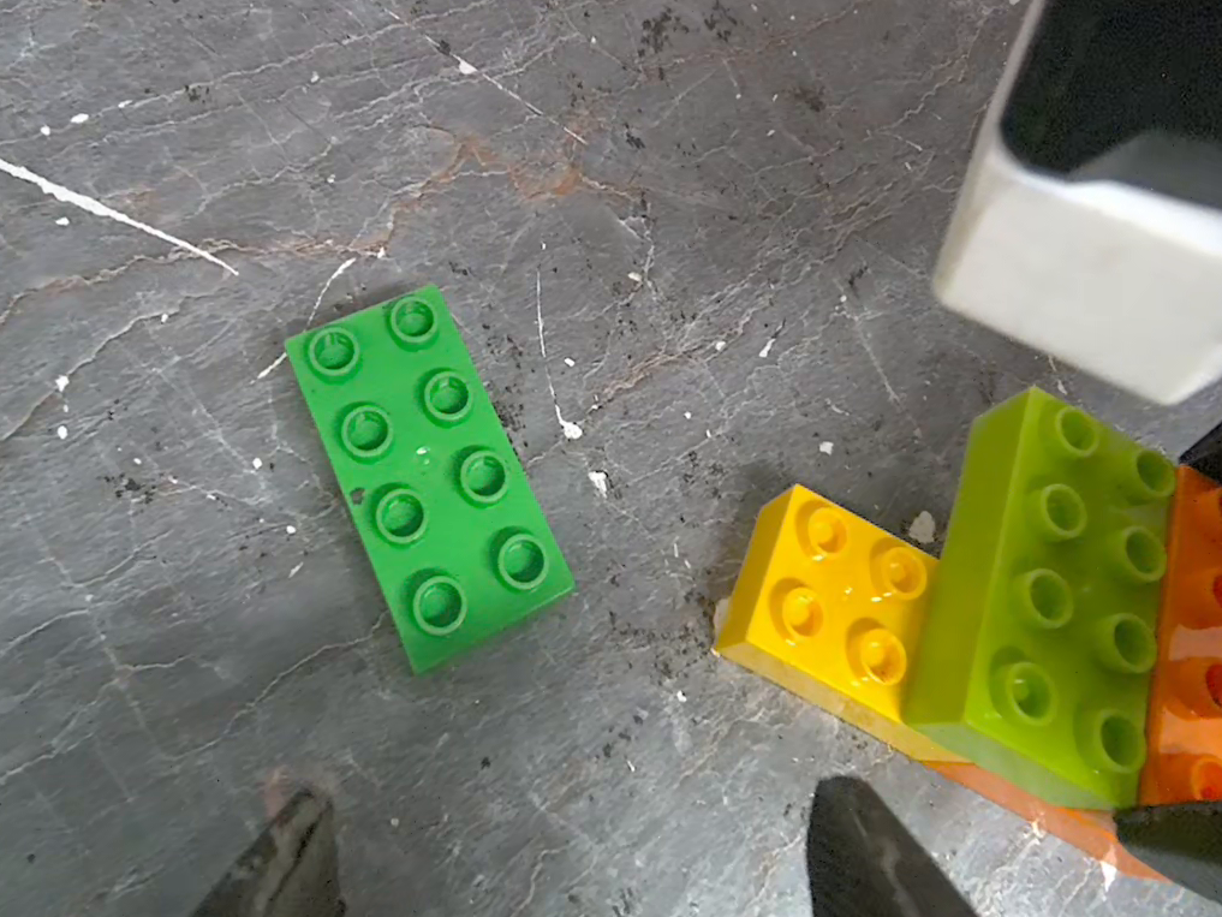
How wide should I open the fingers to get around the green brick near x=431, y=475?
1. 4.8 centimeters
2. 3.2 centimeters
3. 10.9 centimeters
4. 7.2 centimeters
2
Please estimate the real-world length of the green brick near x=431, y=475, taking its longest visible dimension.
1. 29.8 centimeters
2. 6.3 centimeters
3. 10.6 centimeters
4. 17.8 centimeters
2
